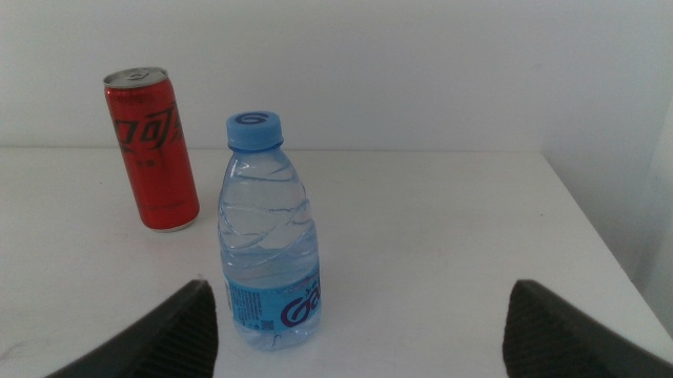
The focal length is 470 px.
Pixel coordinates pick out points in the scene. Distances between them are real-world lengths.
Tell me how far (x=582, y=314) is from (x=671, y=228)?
0.62 metres

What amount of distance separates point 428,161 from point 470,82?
11.0cm

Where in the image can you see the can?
[154, 149]

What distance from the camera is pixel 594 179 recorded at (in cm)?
64.9

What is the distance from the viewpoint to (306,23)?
572 mm

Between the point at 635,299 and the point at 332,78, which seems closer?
the point at 635,299

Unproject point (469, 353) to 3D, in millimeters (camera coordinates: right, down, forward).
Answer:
(97, 112, 330)

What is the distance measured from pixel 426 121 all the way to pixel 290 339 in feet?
1.27

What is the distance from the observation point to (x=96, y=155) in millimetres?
646

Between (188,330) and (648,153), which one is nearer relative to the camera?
(188,330)

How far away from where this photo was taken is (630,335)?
343mm

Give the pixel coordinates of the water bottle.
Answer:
(269, 236)

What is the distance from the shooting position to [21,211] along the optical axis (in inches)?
20.22

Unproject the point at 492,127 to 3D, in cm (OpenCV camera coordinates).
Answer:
(21.3, -8.3, 62.2)

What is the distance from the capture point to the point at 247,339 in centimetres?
33.0

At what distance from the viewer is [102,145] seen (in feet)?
2.21

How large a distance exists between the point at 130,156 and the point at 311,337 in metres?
0.23

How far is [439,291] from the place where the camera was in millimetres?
389
